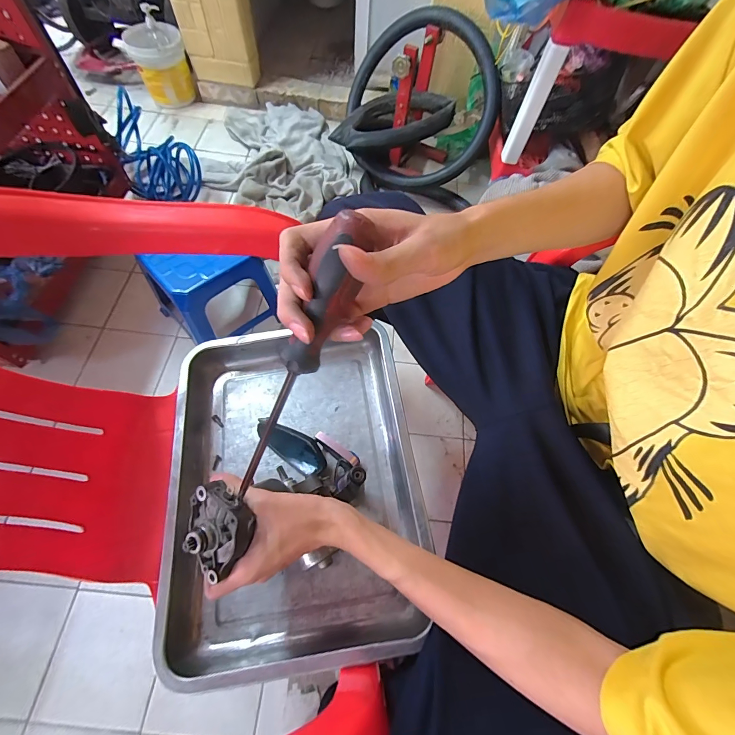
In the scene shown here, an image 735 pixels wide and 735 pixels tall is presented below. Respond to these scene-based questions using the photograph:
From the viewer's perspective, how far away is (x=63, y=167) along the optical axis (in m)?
1.093

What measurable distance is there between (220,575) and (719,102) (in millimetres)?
509

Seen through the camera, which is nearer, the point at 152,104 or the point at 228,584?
the point at 228,584

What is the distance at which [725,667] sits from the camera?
19.5cm

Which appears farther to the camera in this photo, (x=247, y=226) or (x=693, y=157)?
(x=247, y=226)

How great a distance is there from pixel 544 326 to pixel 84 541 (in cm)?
59.7

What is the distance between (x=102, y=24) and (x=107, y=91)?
0.306m

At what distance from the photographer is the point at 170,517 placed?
40.1cm

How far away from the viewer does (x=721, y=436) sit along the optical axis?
22.5 cm

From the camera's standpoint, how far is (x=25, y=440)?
360mm

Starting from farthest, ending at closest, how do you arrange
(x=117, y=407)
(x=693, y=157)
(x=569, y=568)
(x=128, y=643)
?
(x=128, y=643)
(x=117, y=407)
(x=569, y=568)
(x=693, y=157)

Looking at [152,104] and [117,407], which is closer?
[117,407]

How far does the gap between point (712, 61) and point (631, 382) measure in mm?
228

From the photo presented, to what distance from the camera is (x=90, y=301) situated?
101.6cm

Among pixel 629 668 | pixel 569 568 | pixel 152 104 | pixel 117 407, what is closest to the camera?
pixel 629 668

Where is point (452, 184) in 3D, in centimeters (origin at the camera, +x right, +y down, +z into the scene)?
(32.2, -69.8, 134.4)

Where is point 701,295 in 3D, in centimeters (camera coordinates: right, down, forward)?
(22.9, -4.9, 24.2)

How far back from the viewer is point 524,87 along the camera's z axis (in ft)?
3.443

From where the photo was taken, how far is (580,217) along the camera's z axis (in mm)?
305

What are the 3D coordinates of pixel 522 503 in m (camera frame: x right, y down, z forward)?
(0.161, 0.141, 0.367)

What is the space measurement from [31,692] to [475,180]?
6.073 ft

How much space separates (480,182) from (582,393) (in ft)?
4.066

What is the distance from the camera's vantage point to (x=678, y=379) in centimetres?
25.6
